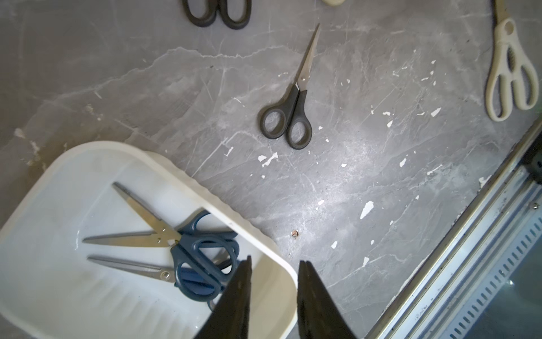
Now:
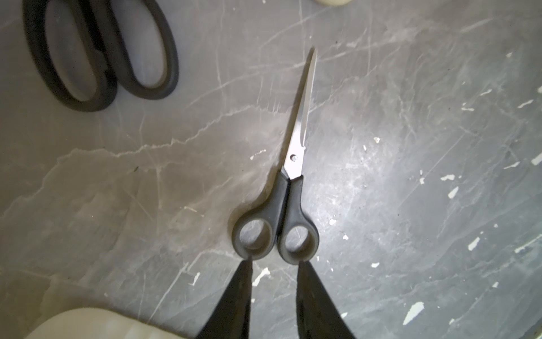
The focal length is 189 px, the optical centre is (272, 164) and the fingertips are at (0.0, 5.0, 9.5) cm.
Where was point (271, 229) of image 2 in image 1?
[284, 121]
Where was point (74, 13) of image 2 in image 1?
out of view
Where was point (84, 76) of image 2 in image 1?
[199, 2]
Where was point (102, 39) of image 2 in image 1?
out of view
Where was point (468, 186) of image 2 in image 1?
[398, 122]
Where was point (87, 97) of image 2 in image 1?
[198, 17]
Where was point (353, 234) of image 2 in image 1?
[331, 139]
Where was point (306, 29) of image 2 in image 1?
[316, 14]
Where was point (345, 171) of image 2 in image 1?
[330, 96]
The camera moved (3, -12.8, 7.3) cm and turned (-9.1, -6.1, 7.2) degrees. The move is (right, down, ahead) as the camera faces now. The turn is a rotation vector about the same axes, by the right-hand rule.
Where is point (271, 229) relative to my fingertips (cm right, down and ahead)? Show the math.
Match in image 1: (284, 121)
Lens distortion: small
Without the rotation = (284, 121) rotated by (9.1, 6.1, -7.2) degrees = (298, 85)
Disparity in y = 85 − 229 = -144 px
Pixels from centre = 85 − 164 = -79 px
Depth = (focal length × move down − pixels from centre × move ahead) / disparity = (189 × (-12.8) − (-79) × 7.3) / (-144) = (-2419.2 − (-576.7)) / (-144) = -1842.5 / (-144) = 12.8 cm
Right of the camera ≈ -0.1 cm
Down from the camera ≈ 4.1 cm
Offset = (right, down, depth) − fingertips = (-0.1, 4.1, 12.8) − (0.0, 5.0, 9.5) = (-0.1, -0.9, 3.3) cm
If I closed now, would that point be between the fingertips? no
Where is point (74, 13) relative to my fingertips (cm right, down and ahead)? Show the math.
Match in image 1: out of view, so can't triangulate
Depth ≈ 9.6 cm
Right of the camera ≈ -10.0 cm
Down from the camera ≈ -7.2 cm
Offset = (right, down, depth) − fingertips = (-10.0, -7.2, 9.6) − (0.0, 5.0, 9.5) = (-10.0, -12.2, 0.1) cm
If I closed now, would that point be between the fingertips? no
